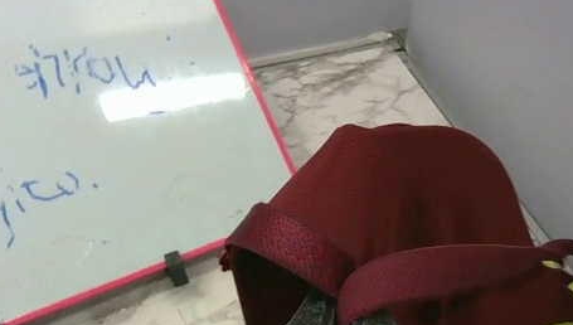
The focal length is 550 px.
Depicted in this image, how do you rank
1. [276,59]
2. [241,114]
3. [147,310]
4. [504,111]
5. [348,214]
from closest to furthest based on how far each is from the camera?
[348,214]
[147,310]
[241,114]
[504,111]
[276,59]

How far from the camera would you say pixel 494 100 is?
0.629 metres

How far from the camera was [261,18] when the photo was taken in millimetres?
744

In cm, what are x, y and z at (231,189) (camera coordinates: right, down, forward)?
(-5.0, 2.7, 53.2)

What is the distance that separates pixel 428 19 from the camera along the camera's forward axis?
74.4cm

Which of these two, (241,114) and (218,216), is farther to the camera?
(241,114)

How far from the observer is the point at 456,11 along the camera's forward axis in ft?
2.203

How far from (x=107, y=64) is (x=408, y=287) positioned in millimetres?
487

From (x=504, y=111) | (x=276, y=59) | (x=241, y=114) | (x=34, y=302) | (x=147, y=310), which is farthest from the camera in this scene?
(x=276, y=59)

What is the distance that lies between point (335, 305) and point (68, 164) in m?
0.446

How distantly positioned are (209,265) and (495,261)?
0.419m

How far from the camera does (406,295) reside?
0.120m

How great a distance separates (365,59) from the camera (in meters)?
0.762

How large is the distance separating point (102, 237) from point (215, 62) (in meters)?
0.202

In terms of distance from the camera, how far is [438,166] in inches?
6.44

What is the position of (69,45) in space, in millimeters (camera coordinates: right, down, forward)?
(-196, -105, 553)

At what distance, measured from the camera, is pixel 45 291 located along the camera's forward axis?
0.474 m

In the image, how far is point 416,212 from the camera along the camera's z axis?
15.6cm

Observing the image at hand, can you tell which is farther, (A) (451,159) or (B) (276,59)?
(B) (276,59)

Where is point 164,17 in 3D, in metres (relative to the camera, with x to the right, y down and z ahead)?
(-0.117, -0.142, 0.580)

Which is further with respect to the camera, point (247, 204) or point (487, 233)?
point (247, 204)

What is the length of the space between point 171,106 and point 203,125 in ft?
0.110

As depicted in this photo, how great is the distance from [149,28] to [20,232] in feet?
0.739
